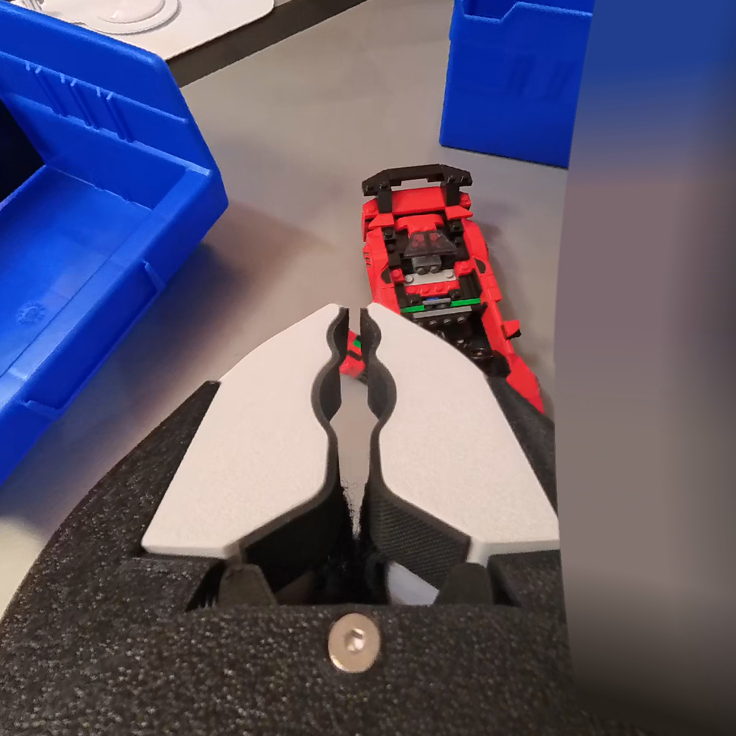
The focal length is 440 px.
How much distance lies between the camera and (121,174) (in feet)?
0.825

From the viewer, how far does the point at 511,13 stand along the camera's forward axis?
0.737 feet

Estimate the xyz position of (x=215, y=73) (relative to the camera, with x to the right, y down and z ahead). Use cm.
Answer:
(-12.7, -24.6, 34.3)

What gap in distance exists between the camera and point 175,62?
13.67 inches

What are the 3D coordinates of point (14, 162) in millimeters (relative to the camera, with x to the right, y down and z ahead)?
(-223, -131, 261)

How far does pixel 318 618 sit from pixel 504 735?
0.072 feet

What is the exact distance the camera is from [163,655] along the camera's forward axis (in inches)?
1.99

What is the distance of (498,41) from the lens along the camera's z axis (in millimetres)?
240

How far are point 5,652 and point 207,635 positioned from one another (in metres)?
0.025

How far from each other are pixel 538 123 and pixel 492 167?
4.0 cm

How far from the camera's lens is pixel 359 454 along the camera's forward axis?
22.4 centimetres

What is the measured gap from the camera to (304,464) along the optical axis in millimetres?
78

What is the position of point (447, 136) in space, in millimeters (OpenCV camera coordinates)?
(58, -170, 309)

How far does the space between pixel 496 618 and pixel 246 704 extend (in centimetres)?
2.9

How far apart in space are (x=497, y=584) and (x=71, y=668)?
5.4 cm

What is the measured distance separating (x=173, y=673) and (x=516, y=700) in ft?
0.120

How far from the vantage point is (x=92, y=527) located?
0.221 ft

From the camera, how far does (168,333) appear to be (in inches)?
9.68
